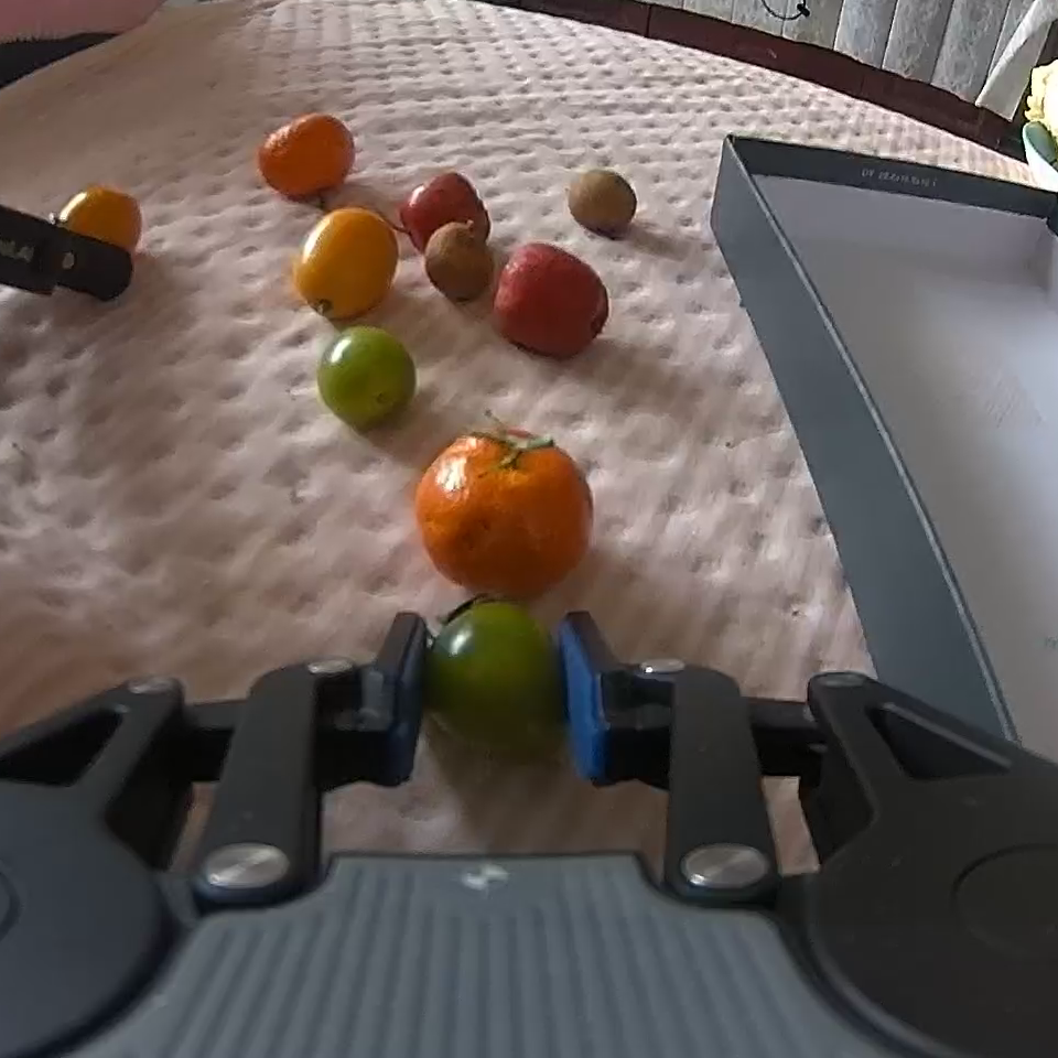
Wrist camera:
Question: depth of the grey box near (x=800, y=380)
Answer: Looks like 22.6 cm.

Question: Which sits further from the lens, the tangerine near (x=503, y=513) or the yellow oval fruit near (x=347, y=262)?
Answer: Looks like the yellow oval fruit.

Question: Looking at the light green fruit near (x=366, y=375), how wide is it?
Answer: Probably around 2.7 cm.

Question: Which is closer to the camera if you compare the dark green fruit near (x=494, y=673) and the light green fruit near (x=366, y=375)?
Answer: The nearer one is the dark green fruit.

